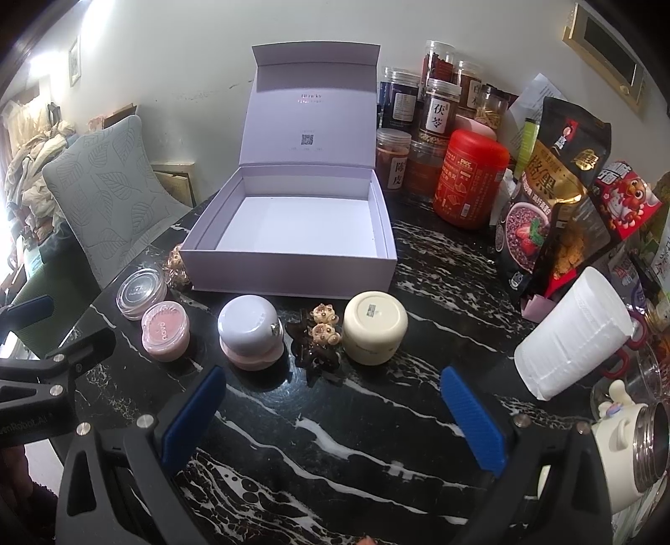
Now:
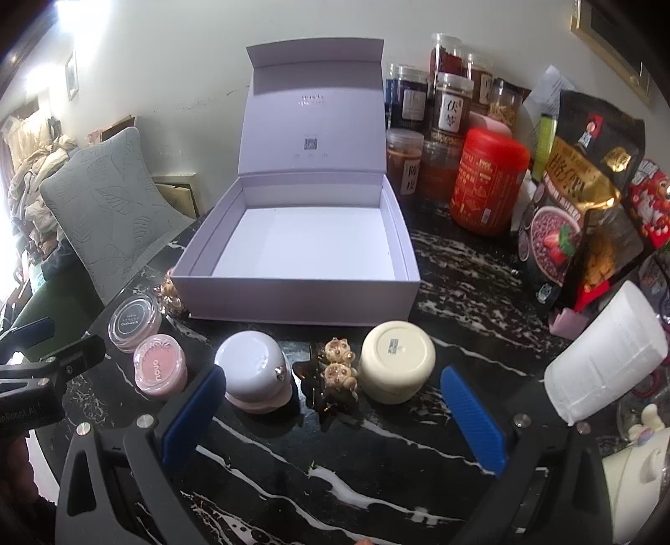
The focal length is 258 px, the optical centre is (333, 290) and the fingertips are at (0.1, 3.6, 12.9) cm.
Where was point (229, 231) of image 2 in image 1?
[229, 215]
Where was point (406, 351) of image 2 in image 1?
[382, 314]
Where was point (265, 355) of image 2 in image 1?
[263, 313]
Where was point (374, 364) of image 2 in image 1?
[355, 325]
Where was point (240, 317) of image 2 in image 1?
[239, 289]
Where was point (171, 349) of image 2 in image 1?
[177, 314]
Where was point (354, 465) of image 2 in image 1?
[337, 418]
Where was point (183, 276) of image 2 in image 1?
[190, 250]
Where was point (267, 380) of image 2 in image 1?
[263, 335]
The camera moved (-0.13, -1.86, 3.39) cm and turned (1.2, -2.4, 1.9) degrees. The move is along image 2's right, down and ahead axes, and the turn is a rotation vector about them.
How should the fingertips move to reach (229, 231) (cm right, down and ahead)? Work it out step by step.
In image 1: (229, 215)
Lens distortion: too large to triangulate
Depth by eye ~ 32.4 cm
Right of the camera ~ -14.1 cm
Down from the camera ~ -7.9 cm
Offset = (right, down, depth) - fingertips = (-14.1, -7.9, 32.4) - (0.1, 3.6, 12.9) = (-14.2, -11.5, 19.5) cm
Would closing now pinch that exact spot? no
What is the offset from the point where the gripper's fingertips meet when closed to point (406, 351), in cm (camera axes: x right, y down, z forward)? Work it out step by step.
In image 1: (382, 314)
Lens distortion: too large to triangulate
Depth by eye ~ 16.6 cm
Right of the camera ~ 5.0 cm
Down from the camera ~ 4.1 cm
Offset = (right, down, depth) - fingertips = (5.0, 4.1, 16.6) - (0.1, 3.6, 12.9) = (4.9, 0.5, 3.7) cm
Would closing now pinch that exact spot? no
